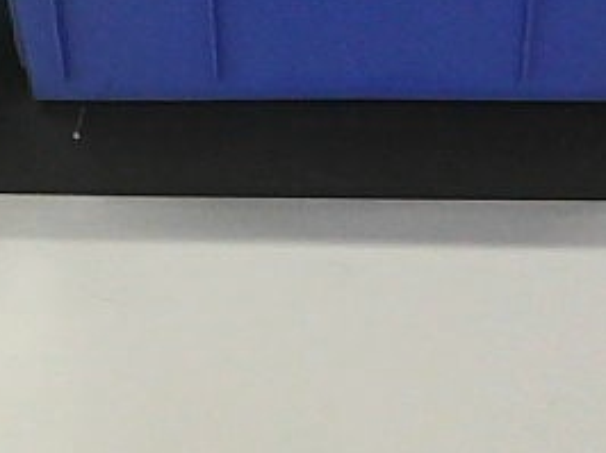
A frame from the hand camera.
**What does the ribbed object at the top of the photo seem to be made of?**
Hard plastic

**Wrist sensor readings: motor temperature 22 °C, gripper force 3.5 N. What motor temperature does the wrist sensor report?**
The motor temperature is 22 °C.

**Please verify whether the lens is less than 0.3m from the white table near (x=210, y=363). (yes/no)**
No.

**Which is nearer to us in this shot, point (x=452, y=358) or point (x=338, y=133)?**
Point (x=452, y=358).

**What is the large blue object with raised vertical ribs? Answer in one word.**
Bin

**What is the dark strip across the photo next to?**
The dark strip is next to a pale, plain surface on one side and a blue ribbed object on the other.

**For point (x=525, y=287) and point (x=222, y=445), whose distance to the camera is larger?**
Point (x=525, y=287).

